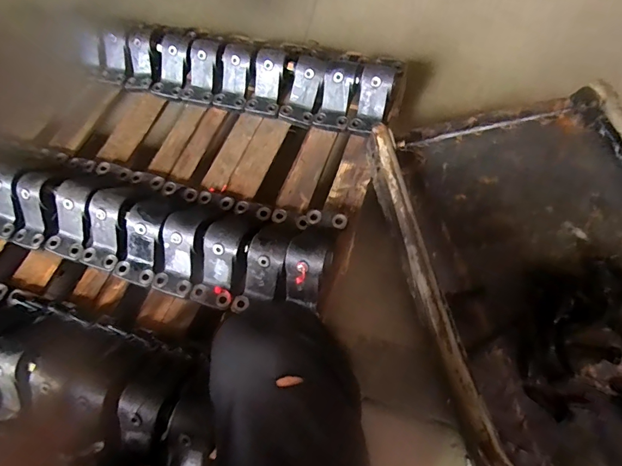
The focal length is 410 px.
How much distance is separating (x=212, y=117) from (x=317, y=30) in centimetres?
55.2

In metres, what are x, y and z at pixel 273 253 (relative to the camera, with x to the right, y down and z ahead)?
(-0.065, 0.035, 0.706)

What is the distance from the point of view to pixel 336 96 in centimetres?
91.6

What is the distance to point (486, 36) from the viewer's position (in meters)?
1.216

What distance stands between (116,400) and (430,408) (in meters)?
0.539

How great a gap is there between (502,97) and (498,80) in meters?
0.059

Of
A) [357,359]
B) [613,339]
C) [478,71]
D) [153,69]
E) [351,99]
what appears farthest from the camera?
[478,71]

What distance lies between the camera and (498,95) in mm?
1109

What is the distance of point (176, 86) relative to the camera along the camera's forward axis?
1.026 m

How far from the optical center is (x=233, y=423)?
0.362 metres

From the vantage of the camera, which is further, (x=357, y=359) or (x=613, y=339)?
(x=357, y=359)

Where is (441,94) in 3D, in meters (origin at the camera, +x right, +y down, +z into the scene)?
(0.355, -0.376, 1.108)

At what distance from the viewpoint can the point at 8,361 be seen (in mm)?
653

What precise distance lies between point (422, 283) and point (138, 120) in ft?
2.569

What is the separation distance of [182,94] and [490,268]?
815mm

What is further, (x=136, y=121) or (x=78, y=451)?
(x=136, y=121)

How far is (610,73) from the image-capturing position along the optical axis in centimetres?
111.4

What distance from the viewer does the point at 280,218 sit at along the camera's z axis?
32.03 inches

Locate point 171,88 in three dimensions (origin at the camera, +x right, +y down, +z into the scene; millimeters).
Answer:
(-349, -362, 1019)

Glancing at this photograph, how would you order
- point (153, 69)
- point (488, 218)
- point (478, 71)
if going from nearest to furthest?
point (488, 218) → point (153, 69) → point (478, 71)

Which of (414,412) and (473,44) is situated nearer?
(414,412)

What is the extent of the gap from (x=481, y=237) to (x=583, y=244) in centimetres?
16.2

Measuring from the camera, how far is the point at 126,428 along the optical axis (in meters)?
0.608
